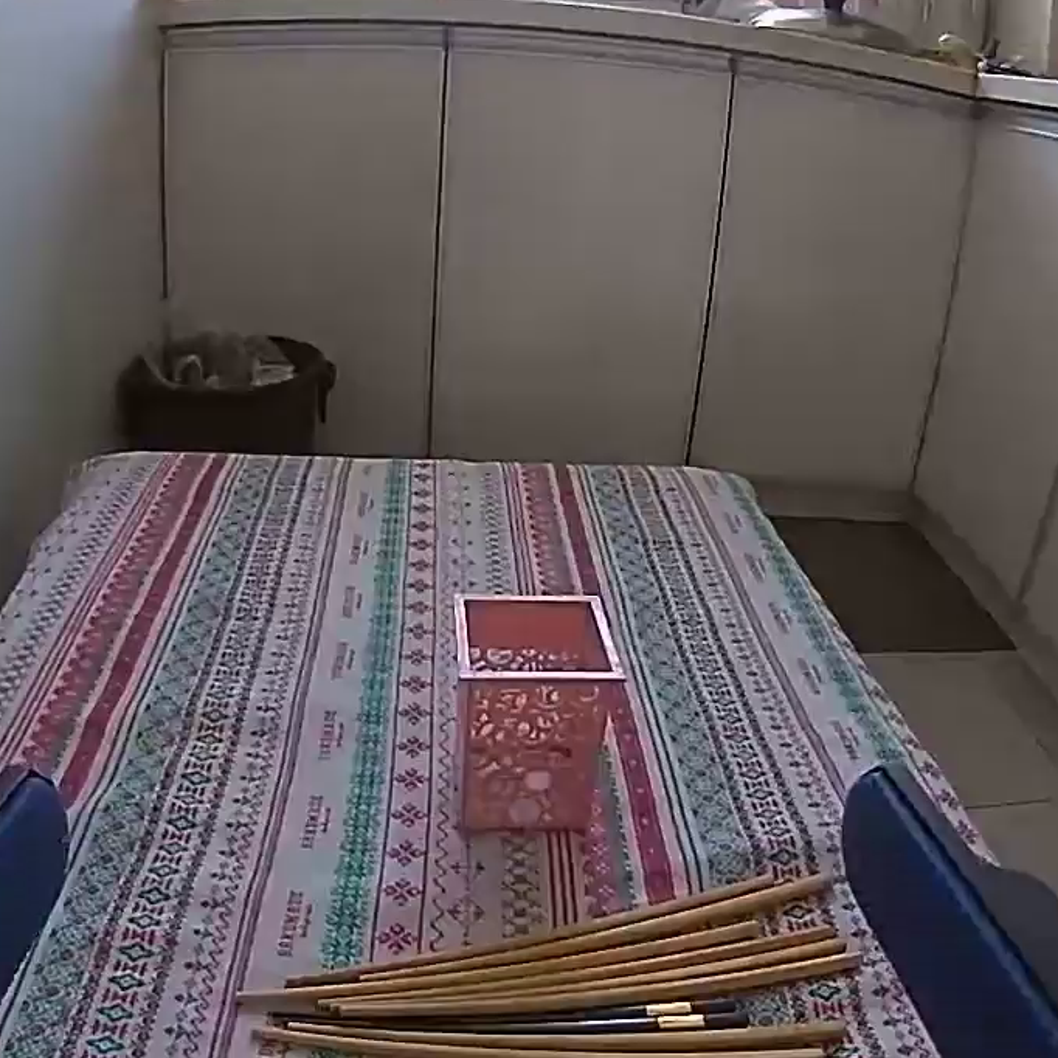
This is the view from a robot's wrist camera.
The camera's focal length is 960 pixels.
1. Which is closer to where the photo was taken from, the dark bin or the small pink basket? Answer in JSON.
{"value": "small pink basket"}
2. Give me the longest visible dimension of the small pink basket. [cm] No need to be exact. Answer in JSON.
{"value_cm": 13}
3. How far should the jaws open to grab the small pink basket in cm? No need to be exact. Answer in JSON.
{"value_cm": 7}
